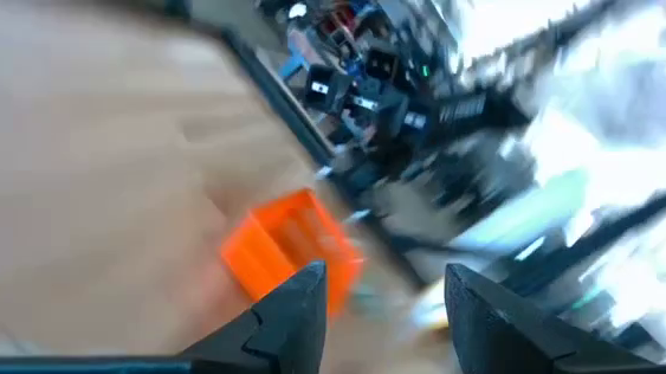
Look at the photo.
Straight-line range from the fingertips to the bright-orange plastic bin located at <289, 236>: 35 cm.
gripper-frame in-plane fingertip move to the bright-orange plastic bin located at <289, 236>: Left by 9 cm, down by 12 cm.
